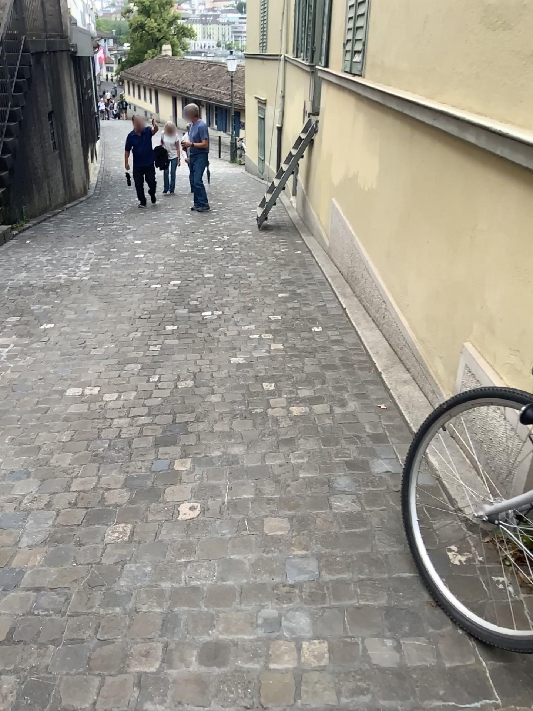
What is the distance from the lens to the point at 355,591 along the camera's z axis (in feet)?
5.91

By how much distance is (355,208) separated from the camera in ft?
15.8

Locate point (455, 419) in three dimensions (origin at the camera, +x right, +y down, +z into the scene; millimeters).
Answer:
(796, 300, 2469)

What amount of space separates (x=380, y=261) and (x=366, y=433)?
1646 millimetres

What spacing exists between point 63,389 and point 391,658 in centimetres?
228

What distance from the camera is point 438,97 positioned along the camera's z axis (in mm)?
2869

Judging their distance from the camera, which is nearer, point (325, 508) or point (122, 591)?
point (122, 591)

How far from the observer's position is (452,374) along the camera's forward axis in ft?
8.45

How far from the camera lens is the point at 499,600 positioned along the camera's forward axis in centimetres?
175

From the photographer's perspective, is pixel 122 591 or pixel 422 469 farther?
pixel 422 469

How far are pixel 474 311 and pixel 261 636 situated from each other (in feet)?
4.83

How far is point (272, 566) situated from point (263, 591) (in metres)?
0.11

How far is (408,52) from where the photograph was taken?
3371 millimetres

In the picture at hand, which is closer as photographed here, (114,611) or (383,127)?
(114,611)

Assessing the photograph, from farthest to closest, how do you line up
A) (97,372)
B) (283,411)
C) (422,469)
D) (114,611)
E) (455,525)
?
(97,372) → (283,411) → (422,469) → (455,525) → (114,611)

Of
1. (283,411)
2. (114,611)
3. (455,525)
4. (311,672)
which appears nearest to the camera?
(311,672)

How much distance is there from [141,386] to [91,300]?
6.15 ft

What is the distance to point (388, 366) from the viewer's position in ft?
10.9

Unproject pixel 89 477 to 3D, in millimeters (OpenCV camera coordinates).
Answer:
(-724, 533, 2416)

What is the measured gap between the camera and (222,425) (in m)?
2.80

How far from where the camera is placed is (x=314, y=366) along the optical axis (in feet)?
11.4

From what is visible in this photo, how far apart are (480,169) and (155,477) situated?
1.79m

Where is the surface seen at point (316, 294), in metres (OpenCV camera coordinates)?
(0.43, -0.45, 4.98)
